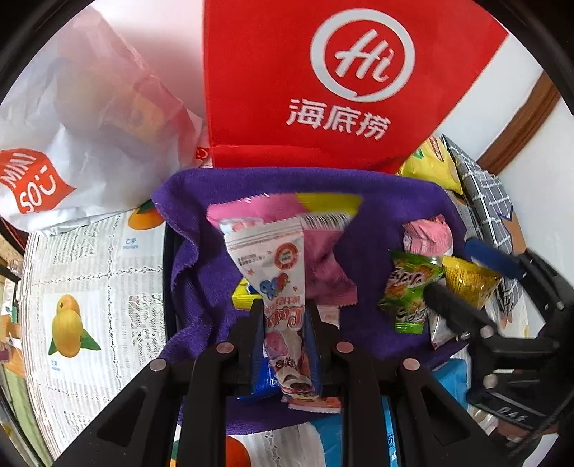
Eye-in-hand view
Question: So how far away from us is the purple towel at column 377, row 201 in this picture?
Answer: 23.8 centimetres.

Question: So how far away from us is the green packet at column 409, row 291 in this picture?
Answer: 16.5 centimetres.

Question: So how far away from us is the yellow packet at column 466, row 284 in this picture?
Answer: 15.3 centimetres.

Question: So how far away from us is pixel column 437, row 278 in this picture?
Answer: 15.0 centimetres.

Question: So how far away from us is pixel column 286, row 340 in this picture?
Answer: 11.4 centimetres.

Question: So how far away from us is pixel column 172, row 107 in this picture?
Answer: 15.3 centimetres.

